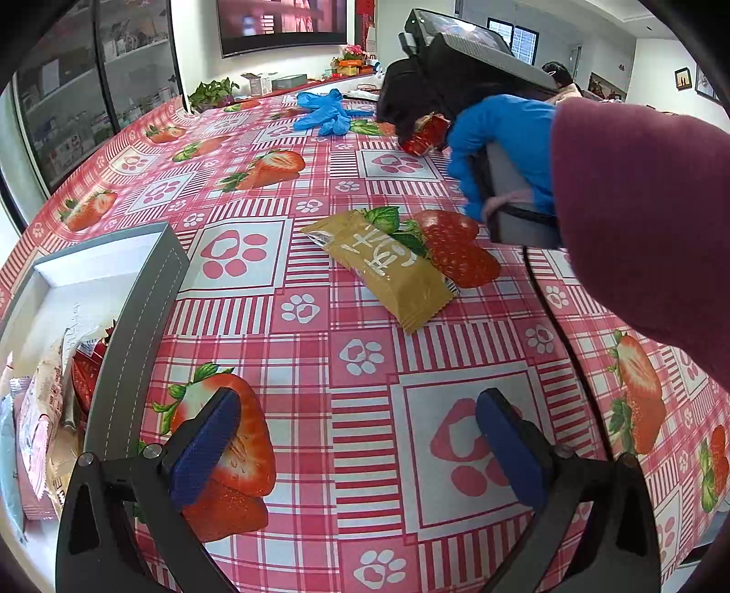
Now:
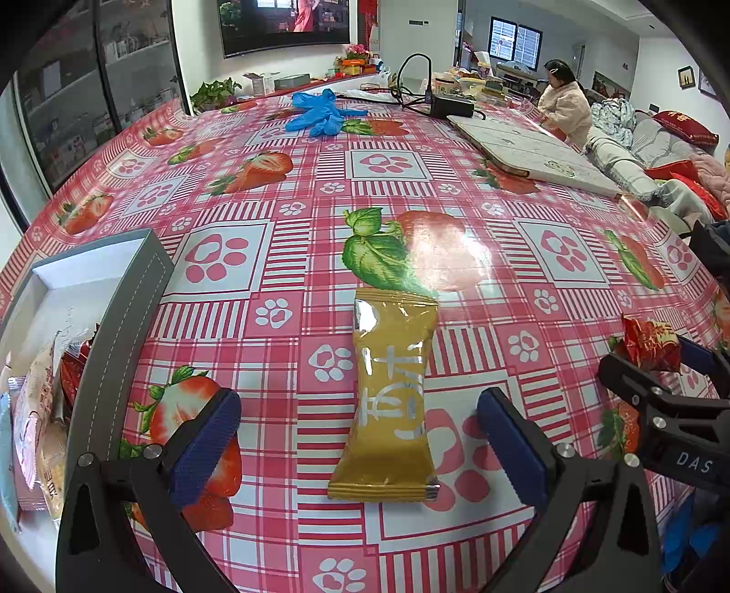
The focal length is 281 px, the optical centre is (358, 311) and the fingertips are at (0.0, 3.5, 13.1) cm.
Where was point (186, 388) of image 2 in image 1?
[211, 386]
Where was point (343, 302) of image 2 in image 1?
[370, 297]
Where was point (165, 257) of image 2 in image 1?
[182, 252]
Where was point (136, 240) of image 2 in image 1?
[152, 234]
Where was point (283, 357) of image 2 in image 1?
[313, 352]
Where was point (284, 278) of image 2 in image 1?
[308, 273]
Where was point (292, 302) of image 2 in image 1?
[318, 298]
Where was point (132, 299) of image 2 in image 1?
[149, 294]
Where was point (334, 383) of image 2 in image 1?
[366, 376]
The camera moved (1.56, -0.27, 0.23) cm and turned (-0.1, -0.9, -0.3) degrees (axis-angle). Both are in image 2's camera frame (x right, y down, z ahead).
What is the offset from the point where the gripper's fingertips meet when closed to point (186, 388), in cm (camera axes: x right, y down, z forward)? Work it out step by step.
Match in image 1: (211, 386)
Lens distortion: too large to triangulate
Depth by eye ~ 11.1 cm
Right of the camera ~ -8.1 cm
Down from the camera ~ 3.6 cm
Offset = (right, down, depth) - fingertips = (-8.1, 3.6, 11.1) - (0.0, 3.5, 13.1) = (-8.1, 0.1, -2.0) cm
Would the fingertips close on that exact spot? no
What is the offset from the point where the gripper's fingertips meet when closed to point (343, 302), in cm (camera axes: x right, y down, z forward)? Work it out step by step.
Match in image 1: (370, 297)
Lens distortion: small
Without the rotation = (370, 297) rotated by (0.1, 0.9, 0.3) degrees = (375, 297)
Shift in x = 375 - 343 = 32 px
Pixels from centre = 375 - 358 = 17 px
Depth = (focal length * move right - pixels from centre * move ahead) / shift = (281 * 1.56 - 17 * 0.23) / 32 = (438.36 - 3.91) / 32 = 434.45 / 32 = 13.6 cm
Right of the camera = (x - centre x) * depth / focal length = (343 - 358) * 13.6 / 281 = -0.7 cm
Down from the camera = (y - centre y) * depth / focal length = (302 - 311) * 13.6 / 281 = -0.4 cm
Offset = (right, down, depth) - fingertips = (-0.7, -0.4, 13.6) - (0.0, 3.5, 13.1) = (-0.7, -3.9, 0.5) cm
Would the fingertips close on that exact spot? no
